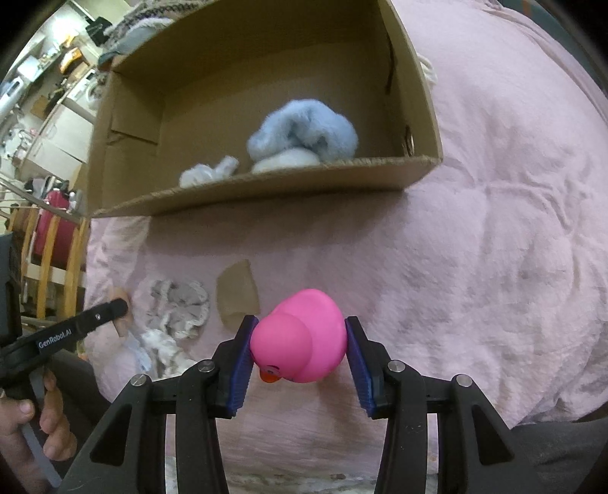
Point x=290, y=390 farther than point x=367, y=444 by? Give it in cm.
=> 3.2 cm
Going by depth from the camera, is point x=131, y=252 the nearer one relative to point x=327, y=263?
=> nope
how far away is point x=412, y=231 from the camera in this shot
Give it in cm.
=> 14.5 cm
